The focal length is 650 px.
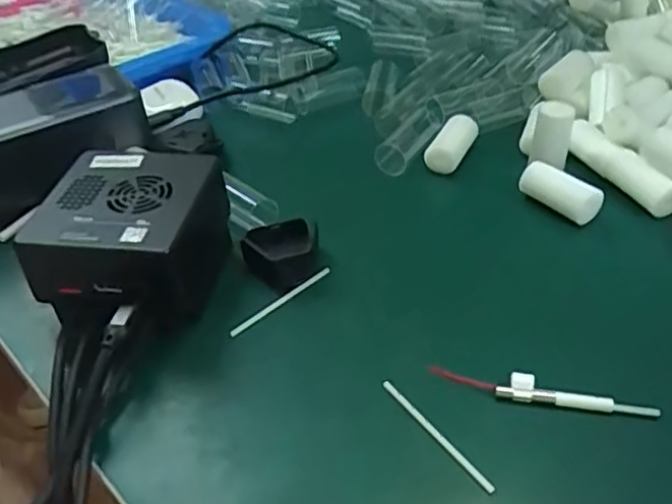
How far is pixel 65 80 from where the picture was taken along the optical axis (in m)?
0.395

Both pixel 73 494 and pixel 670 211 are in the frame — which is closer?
pixel 73 494

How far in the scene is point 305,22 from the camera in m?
0.627

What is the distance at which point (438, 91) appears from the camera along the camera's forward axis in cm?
44.4

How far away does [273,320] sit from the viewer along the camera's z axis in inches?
12.00

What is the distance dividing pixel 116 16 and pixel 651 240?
0.448 meters

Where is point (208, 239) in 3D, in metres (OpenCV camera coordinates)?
(-0.062, -0.006, 0.314)

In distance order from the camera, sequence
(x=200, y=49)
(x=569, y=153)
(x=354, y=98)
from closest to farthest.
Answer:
(x=569, y=153)
(x=354, y=98)
(x=200, y=49)

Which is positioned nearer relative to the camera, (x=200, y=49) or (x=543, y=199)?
(x=543, y=199)

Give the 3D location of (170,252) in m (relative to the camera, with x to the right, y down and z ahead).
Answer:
(-0.070, 0.000, 0.272)

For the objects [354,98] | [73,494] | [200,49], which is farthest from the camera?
[200,49]

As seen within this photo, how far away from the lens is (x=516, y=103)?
16.93 inches

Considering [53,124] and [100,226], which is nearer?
[100,226]

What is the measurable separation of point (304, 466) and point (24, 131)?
0.242m

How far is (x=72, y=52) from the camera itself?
1.500ft

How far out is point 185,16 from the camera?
1.704ft

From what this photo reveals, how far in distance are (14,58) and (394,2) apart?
33.8cm

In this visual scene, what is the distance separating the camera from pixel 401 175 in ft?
1.282

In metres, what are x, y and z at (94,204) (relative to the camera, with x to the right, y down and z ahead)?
(-0.111, -0.022, 0.298)

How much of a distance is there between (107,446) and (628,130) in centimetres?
30.9

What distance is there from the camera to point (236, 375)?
0.936 ft

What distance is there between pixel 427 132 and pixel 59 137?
0.218m

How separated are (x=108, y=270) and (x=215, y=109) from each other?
193 millimetres
